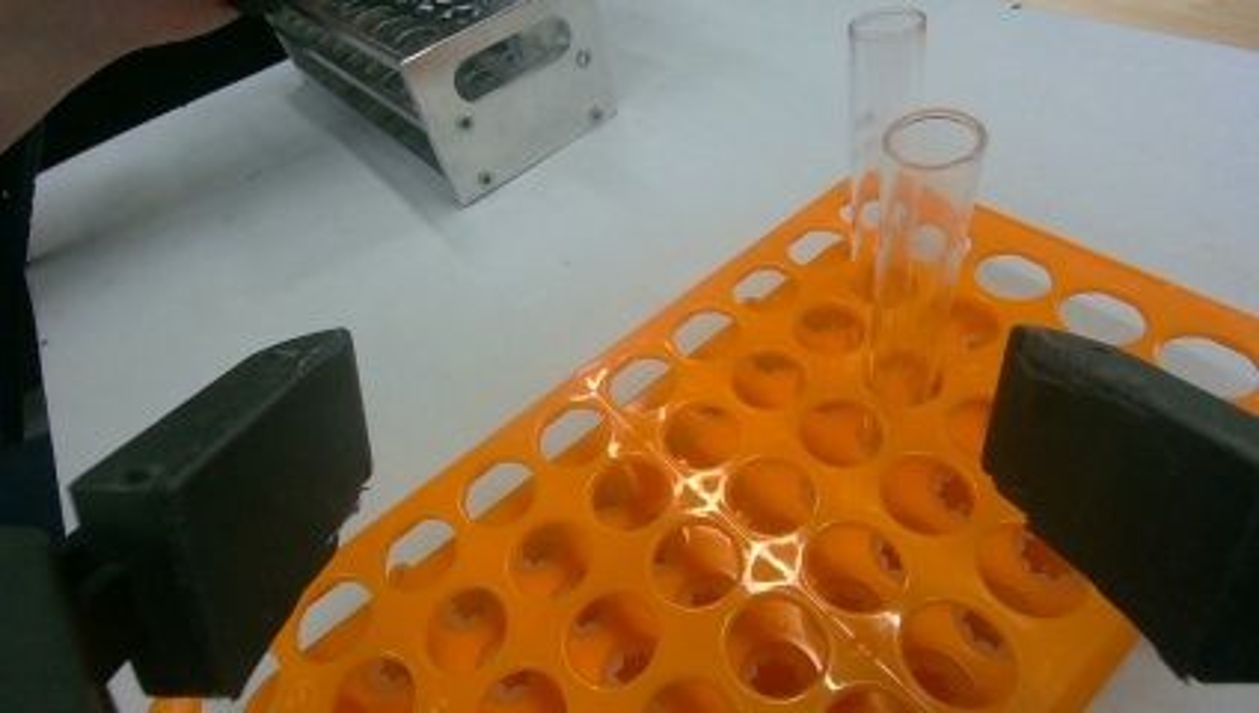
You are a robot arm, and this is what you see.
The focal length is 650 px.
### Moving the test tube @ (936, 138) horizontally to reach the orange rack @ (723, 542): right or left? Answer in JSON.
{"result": "left"}

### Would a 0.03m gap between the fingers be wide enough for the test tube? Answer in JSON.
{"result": true}

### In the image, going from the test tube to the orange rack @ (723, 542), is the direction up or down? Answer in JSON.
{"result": "down"}

